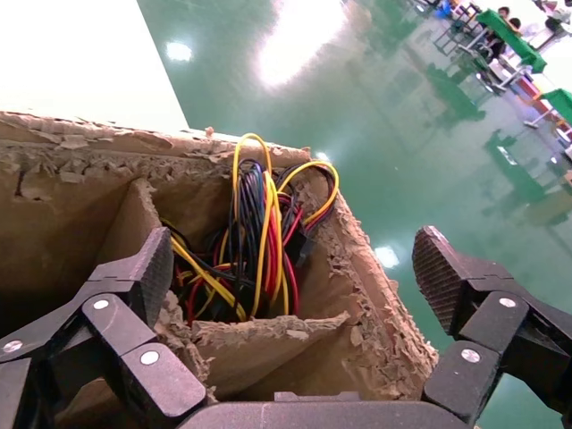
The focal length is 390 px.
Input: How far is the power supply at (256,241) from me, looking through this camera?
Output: about 7.0 in
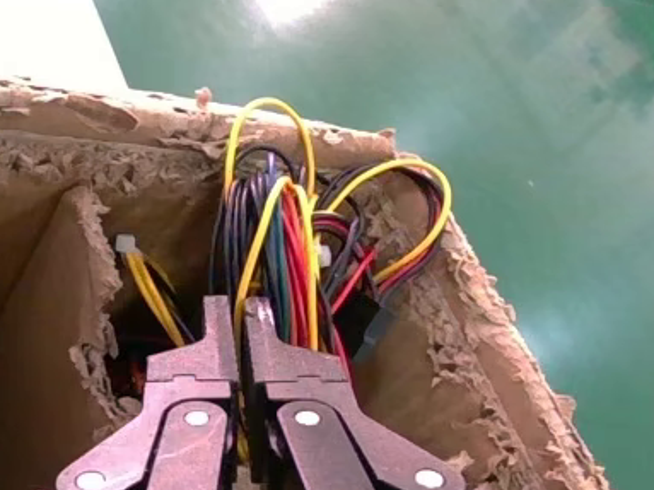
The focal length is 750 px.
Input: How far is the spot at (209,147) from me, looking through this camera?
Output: about 7.4 in
